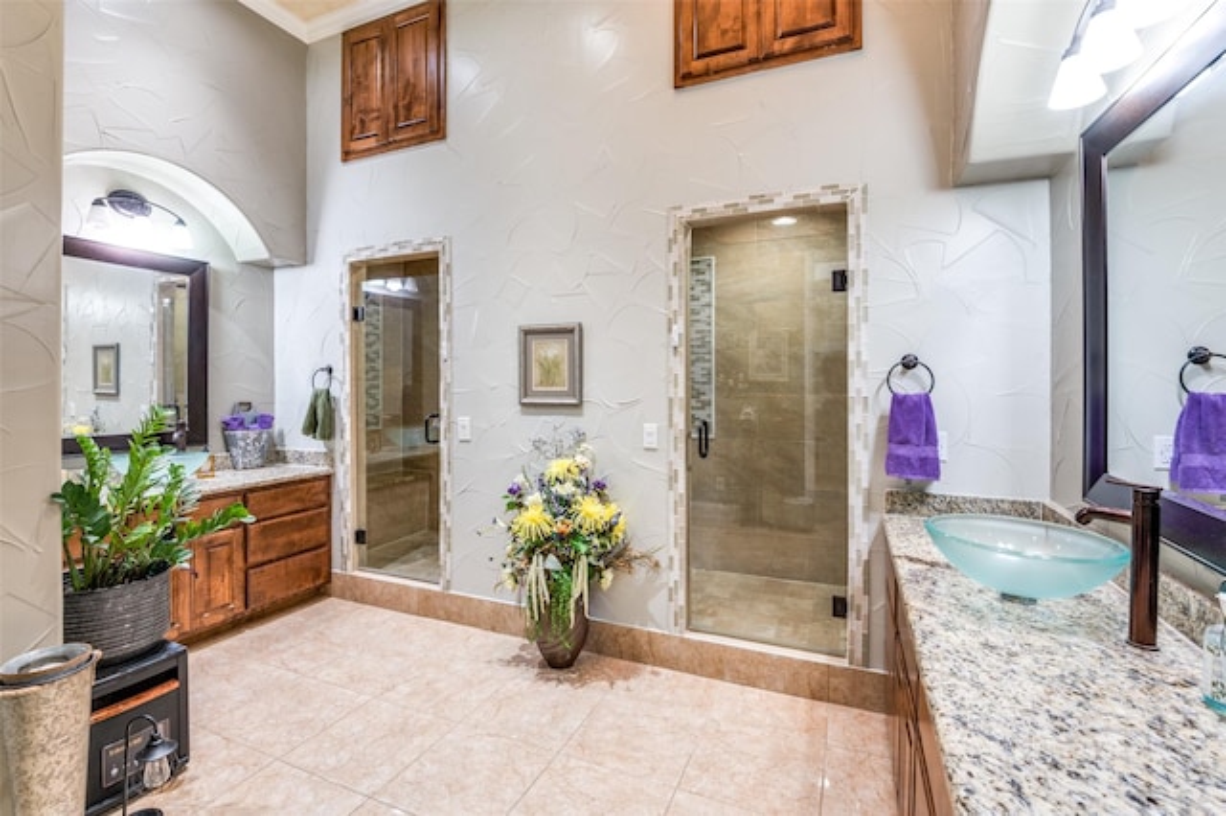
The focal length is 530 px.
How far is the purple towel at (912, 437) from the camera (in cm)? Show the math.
Opposite edges: (913, 393), (912, 480)
Physical span ≈ 36.1 cm
Span in the image = √((913 − 912)² + (480 − 393)²) = 87 px
Depth = focal length × physical span / span in the image = 530 × 36.1 / 87 = 219.9 cm
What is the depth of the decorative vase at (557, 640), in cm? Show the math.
Opposite edges: (581, 603), (548, 667)
Physical span ≈ 36.4 cm
Span in the image = √((581 − 548)² + (667 − 603)²) = 72 px
Depth = focal length × physical span / span in the image = 530 × 36.4 / 72 = 267.9 cm
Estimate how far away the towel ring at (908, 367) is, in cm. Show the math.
Opposite edges: (884, 380), (936, 380)
Physical span ≈ 22.3 cm
Span in the image = 936 − 884 = 52 px
Depth = focal length × physical span / span in the image = 530 × 22.3 / 52 = 227.3 cm
